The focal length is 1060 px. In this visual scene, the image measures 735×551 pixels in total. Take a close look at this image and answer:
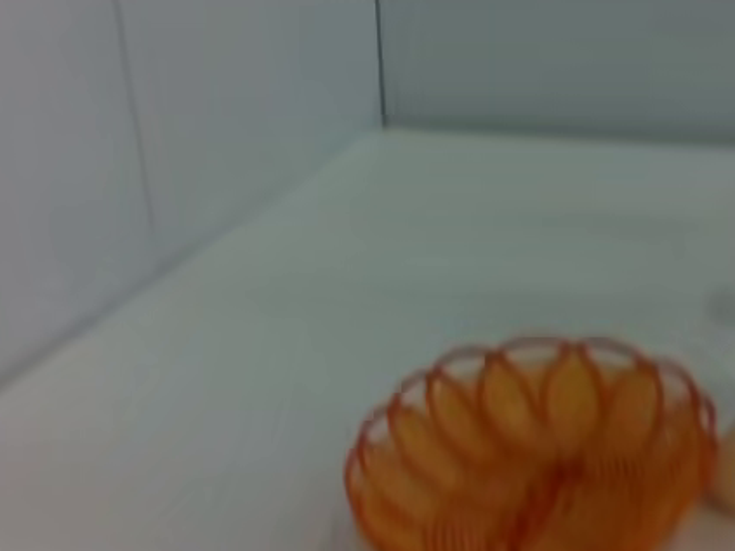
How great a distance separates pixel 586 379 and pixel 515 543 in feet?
0.296

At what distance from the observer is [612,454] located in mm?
431

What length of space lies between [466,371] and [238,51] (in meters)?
0.309

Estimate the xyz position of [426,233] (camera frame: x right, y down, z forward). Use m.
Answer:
(0.039, -0.028, 0.698)

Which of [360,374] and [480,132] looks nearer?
[360,374]

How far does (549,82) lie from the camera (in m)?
0.870

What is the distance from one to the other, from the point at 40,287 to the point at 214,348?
9.3cm

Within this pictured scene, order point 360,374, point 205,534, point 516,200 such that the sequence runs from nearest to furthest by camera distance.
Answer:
point 205,534
point 360,374
point 516,200

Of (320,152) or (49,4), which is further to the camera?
(320,152)

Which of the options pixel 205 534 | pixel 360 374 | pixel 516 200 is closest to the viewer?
pixel 205 534

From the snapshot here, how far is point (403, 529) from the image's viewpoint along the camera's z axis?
392 millimetres

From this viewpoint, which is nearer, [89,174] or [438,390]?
[438,390]

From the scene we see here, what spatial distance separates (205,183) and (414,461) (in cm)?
31.9

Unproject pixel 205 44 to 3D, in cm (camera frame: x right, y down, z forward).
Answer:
(-9.9, -14.3, 66.9)

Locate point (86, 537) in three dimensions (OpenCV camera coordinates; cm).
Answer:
(-10.9, 10.2, 41.5)

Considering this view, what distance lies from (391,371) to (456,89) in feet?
1.408

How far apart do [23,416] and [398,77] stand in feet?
1.664

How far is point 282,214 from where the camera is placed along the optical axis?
0.738 meters

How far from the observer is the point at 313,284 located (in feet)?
2.058

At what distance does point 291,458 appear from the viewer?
45.8 centimetres

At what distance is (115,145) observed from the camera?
0.597 m

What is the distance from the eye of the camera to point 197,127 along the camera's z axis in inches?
26.43

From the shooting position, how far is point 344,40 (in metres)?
0.848
